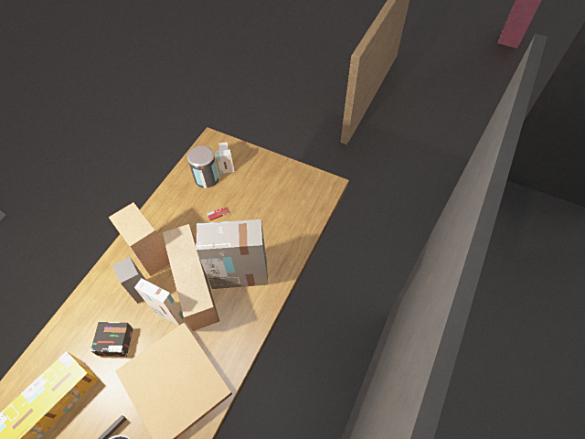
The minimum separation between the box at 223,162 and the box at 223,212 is 126 millimetres.
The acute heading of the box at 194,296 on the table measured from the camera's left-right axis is 69 degrees.
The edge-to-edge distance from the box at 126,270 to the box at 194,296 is 71 millimetres.
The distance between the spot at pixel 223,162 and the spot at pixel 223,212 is 154 millimetres.
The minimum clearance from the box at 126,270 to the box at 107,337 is 62 millimetres.
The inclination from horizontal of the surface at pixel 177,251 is 0 degrees.
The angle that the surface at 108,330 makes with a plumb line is 90 degrees.
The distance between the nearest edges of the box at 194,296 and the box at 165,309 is 9 millimetres.
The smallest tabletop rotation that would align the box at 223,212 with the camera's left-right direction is 26 degrees.
